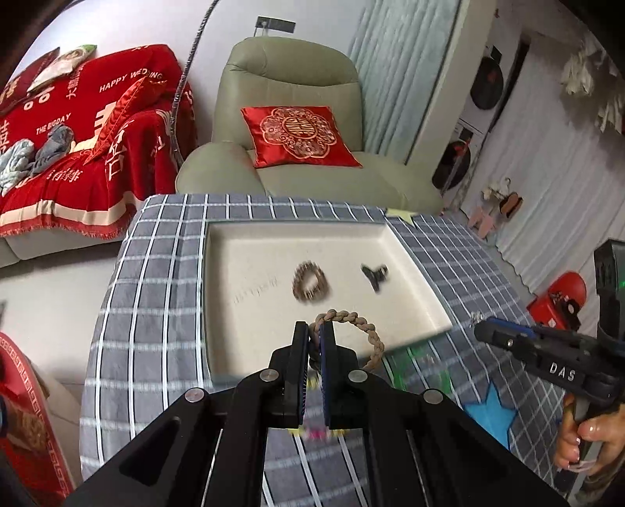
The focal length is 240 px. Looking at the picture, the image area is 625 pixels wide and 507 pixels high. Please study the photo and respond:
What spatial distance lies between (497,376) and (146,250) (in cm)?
53.9

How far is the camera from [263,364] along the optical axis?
0.713ft

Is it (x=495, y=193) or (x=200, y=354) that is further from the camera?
(x=495, y=193)

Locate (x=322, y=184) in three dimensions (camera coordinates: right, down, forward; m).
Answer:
(0.022, -0.258, 0.726)

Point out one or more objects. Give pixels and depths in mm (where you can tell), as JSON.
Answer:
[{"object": "green armchair", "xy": [289, 129], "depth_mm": 811}, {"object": "green bangle", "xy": [422, 374]}, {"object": "cream-lined tray", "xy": [242, 273], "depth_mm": 290}, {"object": "tan braided bracelet", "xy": [370, 330]}]

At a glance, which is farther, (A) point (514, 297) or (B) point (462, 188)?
(B) point (462, 188)

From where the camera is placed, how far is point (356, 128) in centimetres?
115.0

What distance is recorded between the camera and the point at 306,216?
421 millimetres

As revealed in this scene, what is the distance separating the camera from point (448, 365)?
26.0 centimetres

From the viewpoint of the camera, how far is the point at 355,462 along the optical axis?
0.542ft

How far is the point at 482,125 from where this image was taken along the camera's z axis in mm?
1424

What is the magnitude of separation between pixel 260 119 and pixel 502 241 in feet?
7.52

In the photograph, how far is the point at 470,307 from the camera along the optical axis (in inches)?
13.74

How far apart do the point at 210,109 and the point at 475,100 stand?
1.91 meters

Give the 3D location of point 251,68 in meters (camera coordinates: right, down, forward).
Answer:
(-0.301, -0.931, 0.818)

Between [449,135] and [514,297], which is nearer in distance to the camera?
[514,297]

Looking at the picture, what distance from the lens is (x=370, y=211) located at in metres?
0.49

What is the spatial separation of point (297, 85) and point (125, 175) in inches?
34.51
